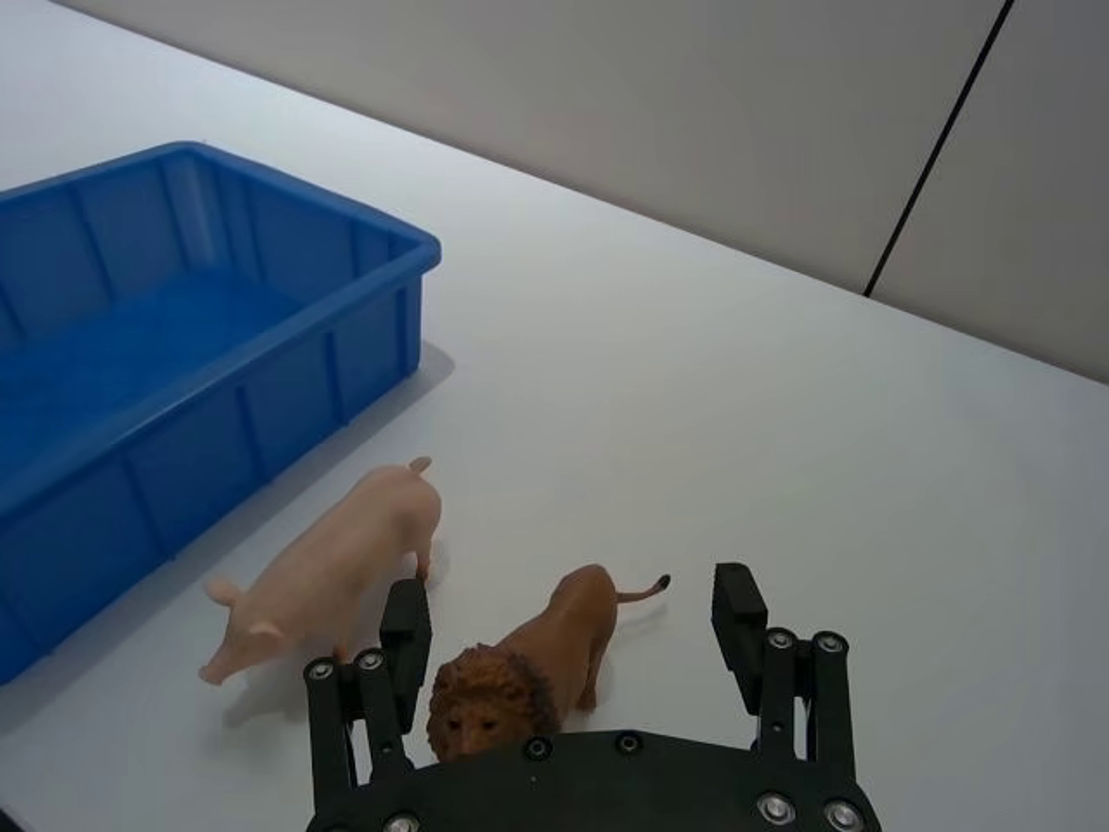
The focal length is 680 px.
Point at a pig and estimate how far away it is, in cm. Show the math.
Pixel: (331, 574)
Endpoints: (209, 659), (441, 503)
Apparent size = √((441 - 209)² + (659 - 503)²) = 280 px
Actual size ≈ 8.6 cm
Depth = focal length × actual size / apparent size = 680 × 8.6 / 280 = 20.9 cm
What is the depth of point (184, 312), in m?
0.364
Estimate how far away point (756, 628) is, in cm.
15.7
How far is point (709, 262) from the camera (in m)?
0.499
